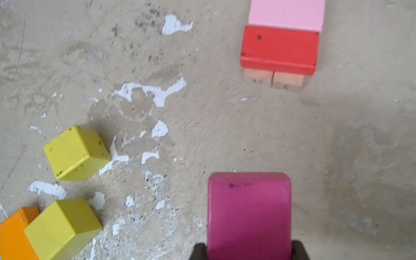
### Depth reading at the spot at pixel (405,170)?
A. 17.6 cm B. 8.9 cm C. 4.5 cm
A

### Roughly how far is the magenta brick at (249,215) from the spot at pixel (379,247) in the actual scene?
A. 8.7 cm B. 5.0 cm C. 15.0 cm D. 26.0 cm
C

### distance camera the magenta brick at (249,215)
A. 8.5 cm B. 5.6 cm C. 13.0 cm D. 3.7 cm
A

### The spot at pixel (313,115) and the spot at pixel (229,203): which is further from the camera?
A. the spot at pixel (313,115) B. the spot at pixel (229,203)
A

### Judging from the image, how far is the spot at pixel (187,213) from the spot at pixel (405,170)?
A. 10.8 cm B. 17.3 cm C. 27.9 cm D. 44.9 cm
B

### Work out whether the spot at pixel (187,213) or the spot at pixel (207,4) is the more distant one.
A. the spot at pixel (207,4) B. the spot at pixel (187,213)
A

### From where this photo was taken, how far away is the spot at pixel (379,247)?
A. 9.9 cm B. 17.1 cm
B

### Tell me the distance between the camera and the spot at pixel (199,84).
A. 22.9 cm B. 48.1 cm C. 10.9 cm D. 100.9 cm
A

